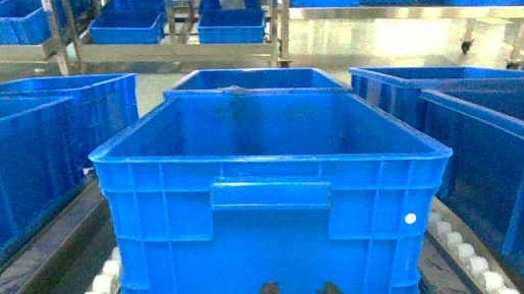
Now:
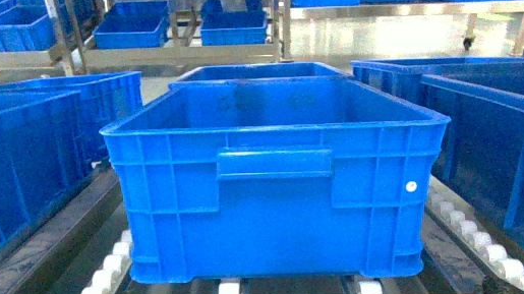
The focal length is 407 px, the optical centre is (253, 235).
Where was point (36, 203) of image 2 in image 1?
[24, 215]
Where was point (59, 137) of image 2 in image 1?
[50, 146]
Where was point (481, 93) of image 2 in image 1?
[482, 114]
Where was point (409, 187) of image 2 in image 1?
[408, 219]
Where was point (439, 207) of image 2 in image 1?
[435, 226]
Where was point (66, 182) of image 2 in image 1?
[56, 191]
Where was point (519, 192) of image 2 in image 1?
[518, 219]
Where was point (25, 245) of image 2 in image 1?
[12, 264]
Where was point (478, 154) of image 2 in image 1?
[477, 175]
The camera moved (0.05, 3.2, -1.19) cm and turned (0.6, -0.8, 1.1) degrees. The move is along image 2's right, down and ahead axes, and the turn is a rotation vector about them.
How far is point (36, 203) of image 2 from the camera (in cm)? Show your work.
In image 1: (24, 215)
Lens distortion: small
With the camera's turn undone = (24, 215) rotated by (-0.6, 0.8, -1.1) degrees = (31, 224)
Disparity in y = 224 - 203 = 21 px
Pixels from centre = 224 - 235 = -11 px
Depth = (focal length * move down - pixels from centre * move ahead) / disparity = (407 * 3.2 - (-11) * (-1.19)) / 21 = (1302.4 - 13.09) / 21 = 1289.31 / 21 = 61.4 cm
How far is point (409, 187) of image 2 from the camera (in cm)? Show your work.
In image 1: (408, 219)
Lens distortion: small
With the camera's turn undone = (408, 219) rotated by (-0.6, 0.8, -1.1) degrees = (414, 220)
Disparity in y = 220 - 187 = 33 px
Pixels from centre = 220 - 235 = -15 px
Depth = (focal length * move down - pixels from centre * move ahead) / disparity = (407 * 3.2 - (-15) * (-1.19)) / 33 = (1302.4 - 17.85) / 33 = 1284.55 / 33 = 38.9 cm
